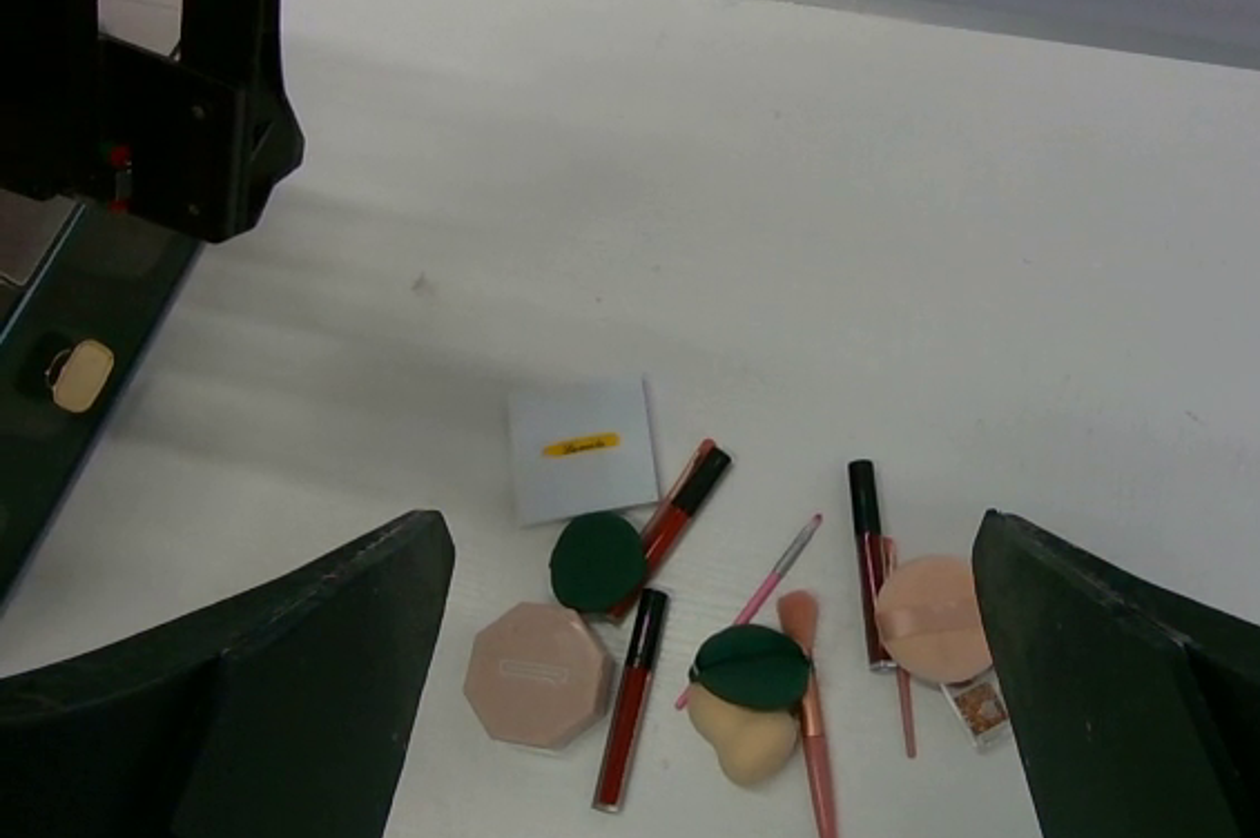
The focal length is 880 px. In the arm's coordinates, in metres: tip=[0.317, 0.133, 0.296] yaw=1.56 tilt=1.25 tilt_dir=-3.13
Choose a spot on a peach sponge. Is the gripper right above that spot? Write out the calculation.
Peach sponge: at (748, 743)
Where the gripper would land: (760, 682)
Gap right in the image ≈ -0.006 m
Gap up in the image ≈ -0.025 m
Image right, in the arm's axes = (cos(yaw), sin(yaw)) = (cos(1.56), sin(1.56)) = (0.011, 1.000)
Image up, in the arm's axes = (-sin(yaw), cos(yaw)) = (-1.000, 0.011)
Move = gap right * image right + gap up * image up = -0.006 * (0.011, 1.000) + (-0.025) * (-1.000, 0.011) = (0.025, -0.006) m
New position = tip + move = (0.317, 0.133) + (0.025, -0.006) = (0.342, 0.127) m
Length of the move = sqrt(0.025^2 + (-0.006)^2) = 0.026 m
Lined up (within 0.02 m)? 0.026 >= 0.02, so no
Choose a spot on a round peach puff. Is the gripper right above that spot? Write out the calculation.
Round peach puff: at (928, 614)
Where the gripper would land: (760, 682)
Gap right in the image ≈ 0.079 m
Gap up in the image ≈ 0.031 m
Image right, in the arm's axes = (cos(yaw), sin(yaw)) = (cos(1.56), sin(1.56)) = (0.011, 1.000)
Image up, in the arm's axes = (-sin(yaw), cos(yaw)) = (-1.000, 0.011)
Move = gap right * image right + gap up * image up = 0.079 * (0.011, 1.000) + 0.031 * (-1.000, 0.011) = (-0.030, 0.079) m
New position = tip + move = (0.317, 0.133) + (-0.030, 0.079) = (0.287, 0.212) m
Length of the move = sqrt((-0.030)^2 + 0.079^2) = 0.085 m
Lined up (within 0.02 m)? 0.085 >= 0.02, so no
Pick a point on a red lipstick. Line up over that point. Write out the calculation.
Red lipstick: at (683, 504)
Where the gripper would land: (760, 682)
Gap right in the image ≈ -0.038 m
Gap up in the image ≈ 0.091 m
Image right, in the arm's axes = (cos(yaw), sin(yaw)) = (cos(1.56), sin(1.56)) = (0.011, 1.000)
Image up, in the arm's axes = (-sin(yaw), cos(yaw)) = (-1.000, 0.011)
Move = gap right * image right + gap up * image up = -0.038 * (0.011, 1.000) + 0.091 * (-1.000, 0.011) = (-0.091, -0.037) m
New position = tip + move = (0.317, 0.133) + (-0.091, -0.037) = (0.226, 0.096) m
Length of the move = sqrt((-0.091)^2 + (-0.037)^2) = 0.098 m
Already lined up (within 0.02 m)? 0.098 >= 0.02, so no
